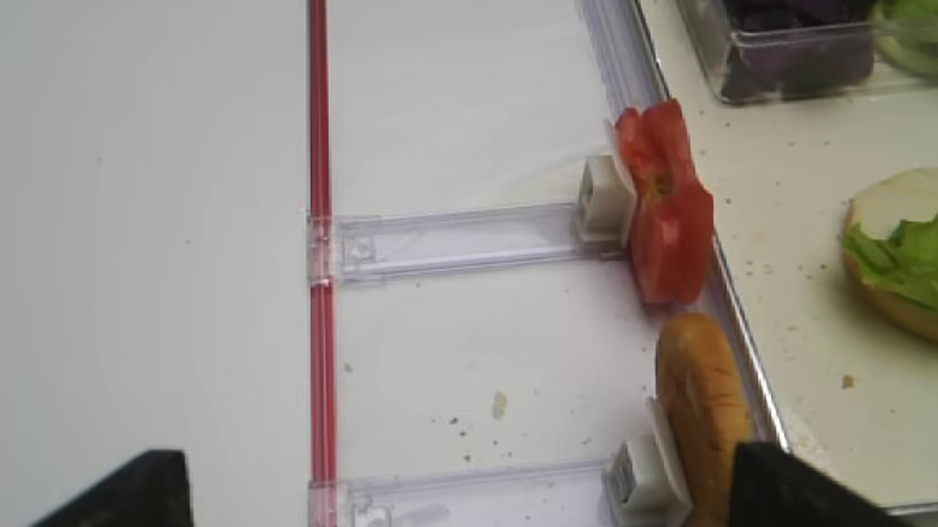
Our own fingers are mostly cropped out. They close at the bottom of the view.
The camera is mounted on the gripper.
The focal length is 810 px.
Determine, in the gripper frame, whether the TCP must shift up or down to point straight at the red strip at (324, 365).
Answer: down
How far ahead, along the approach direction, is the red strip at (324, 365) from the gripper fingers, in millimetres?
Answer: 231 millimetres
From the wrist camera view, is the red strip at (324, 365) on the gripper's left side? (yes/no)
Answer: yes
